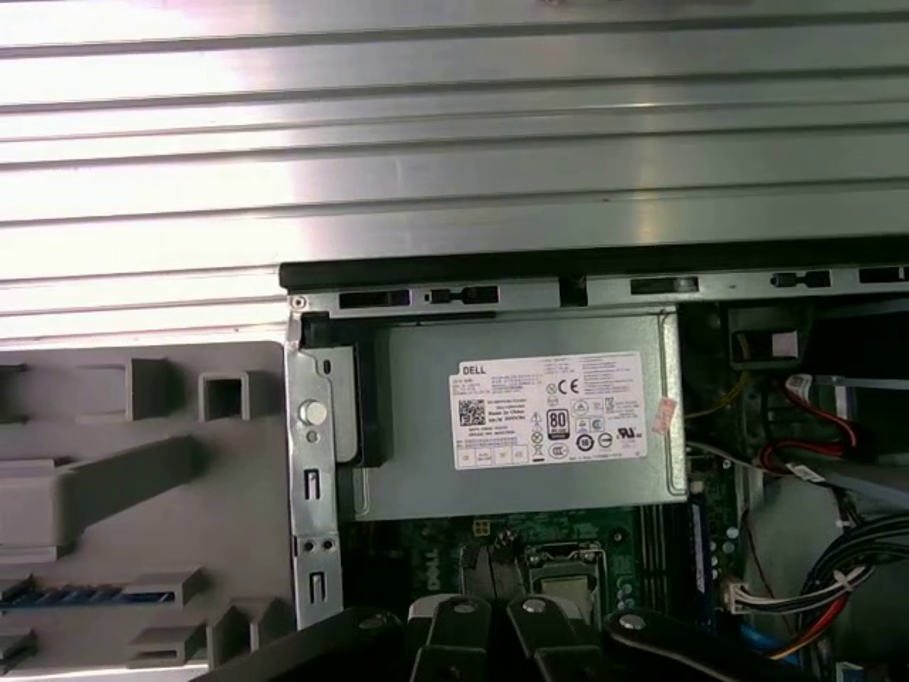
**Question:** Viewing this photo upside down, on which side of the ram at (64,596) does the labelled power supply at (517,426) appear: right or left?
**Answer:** left

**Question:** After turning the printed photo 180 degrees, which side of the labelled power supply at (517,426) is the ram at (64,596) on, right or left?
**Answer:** right

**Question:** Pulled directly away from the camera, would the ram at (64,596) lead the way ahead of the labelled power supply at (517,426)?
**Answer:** yes

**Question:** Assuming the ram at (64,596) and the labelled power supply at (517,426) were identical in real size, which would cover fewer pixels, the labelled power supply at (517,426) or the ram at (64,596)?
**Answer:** the ram

